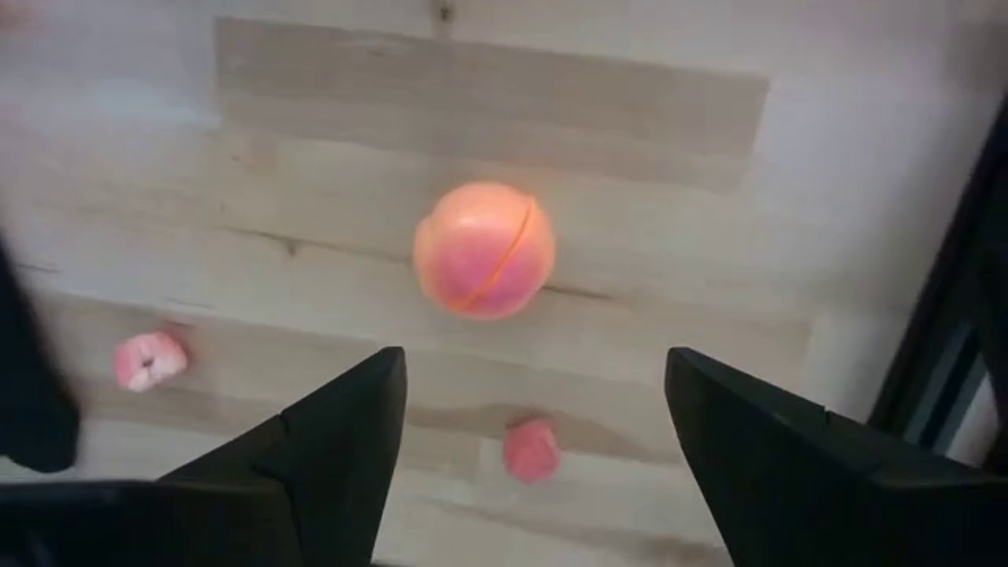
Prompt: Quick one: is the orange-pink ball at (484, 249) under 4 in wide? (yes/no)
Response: yes

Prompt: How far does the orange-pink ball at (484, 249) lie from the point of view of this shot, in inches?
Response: ~6.9 in

